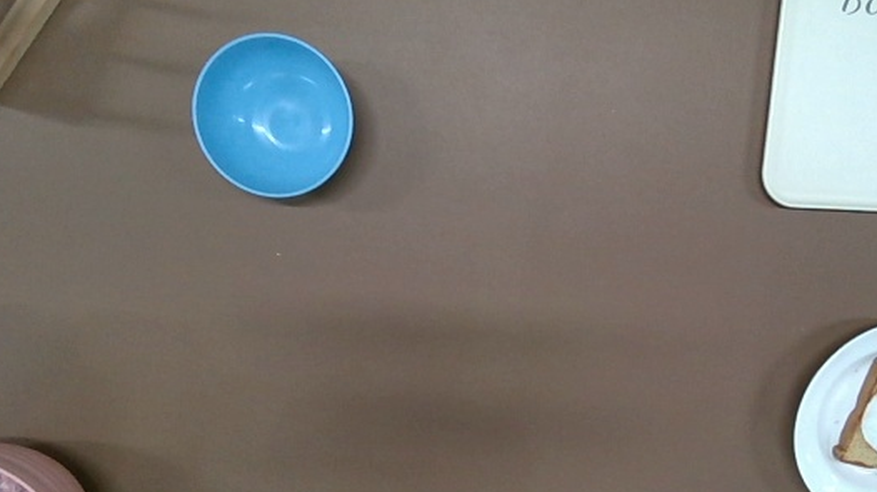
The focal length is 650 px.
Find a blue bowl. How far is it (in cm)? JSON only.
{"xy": [270, 100], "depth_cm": 57.5}
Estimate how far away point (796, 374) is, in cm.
66.3
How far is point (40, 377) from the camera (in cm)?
63.6
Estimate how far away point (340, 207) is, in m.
0.612
